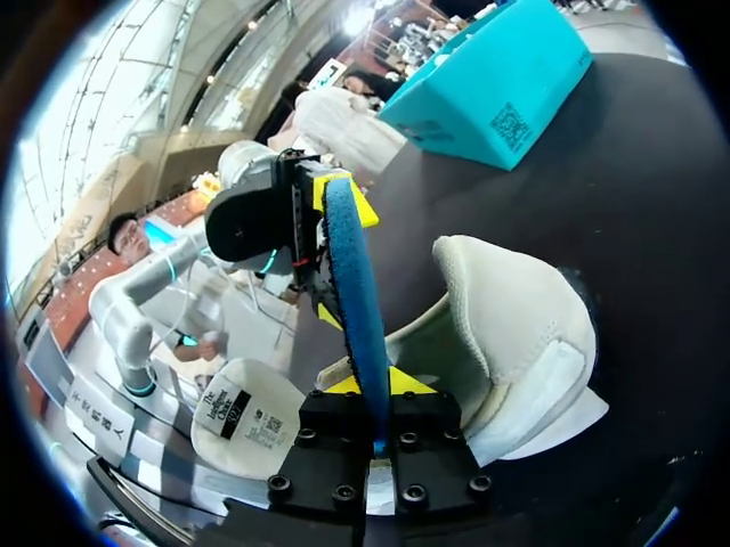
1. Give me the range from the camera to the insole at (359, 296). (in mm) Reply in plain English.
From the viewpoint of this photo, the insole at (359, 296) is 67 millimeters away.
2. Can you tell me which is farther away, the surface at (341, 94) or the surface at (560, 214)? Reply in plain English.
Of the pair the surface at (341, 94) and the surface at (560, 214), the one farther out is the surface at (341, 94).
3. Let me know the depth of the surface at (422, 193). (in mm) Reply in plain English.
The distance from the camera to the surface at (422, 193) is 404 millimeters.
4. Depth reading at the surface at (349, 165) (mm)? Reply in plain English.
The photo places the surface at (349, 165) at a depth of 1269 millimeters.
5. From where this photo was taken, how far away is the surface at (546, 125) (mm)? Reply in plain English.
The surface at (546, 125) appears at a camera distance of 193 millimeters.
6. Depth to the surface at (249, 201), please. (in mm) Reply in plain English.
The distance from the camera to the surface at (249, 201) is 176 millimeters.
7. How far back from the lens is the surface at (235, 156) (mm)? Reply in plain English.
From the look of it, the surface at (235, 156) is 251 millimeters from the camera.
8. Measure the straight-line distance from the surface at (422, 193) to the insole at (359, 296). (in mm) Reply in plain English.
As the crow flies, the surface at (422, 193) to the insole at (359, 296) is 382 millimeters.
